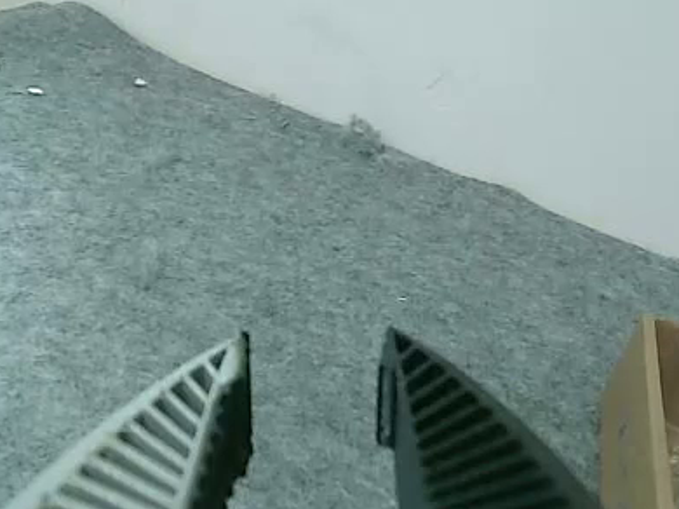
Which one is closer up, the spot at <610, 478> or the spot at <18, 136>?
The spot at <610, 478> is in front.

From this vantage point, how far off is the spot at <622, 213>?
About 0.451 m.

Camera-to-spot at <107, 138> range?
That's 0.388 m.

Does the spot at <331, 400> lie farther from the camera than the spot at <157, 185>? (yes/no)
No

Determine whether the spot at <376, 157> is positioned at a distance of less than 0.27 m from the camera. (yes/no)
No

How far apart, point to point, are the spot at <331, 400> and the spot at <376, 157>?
Somewhere around 0.169 m.

